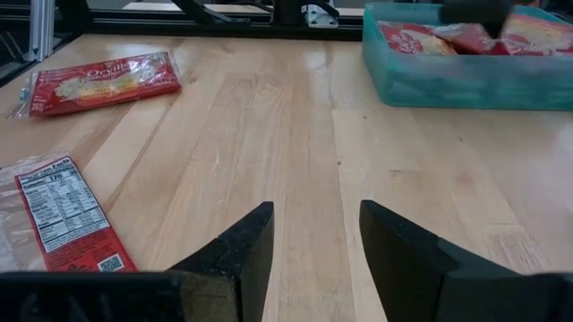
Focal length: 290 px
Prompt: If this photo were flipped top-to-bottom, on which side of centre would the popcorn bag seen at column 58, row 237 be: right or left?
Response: left

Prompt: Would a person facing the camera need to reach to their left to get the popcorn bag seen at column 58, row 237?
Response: no

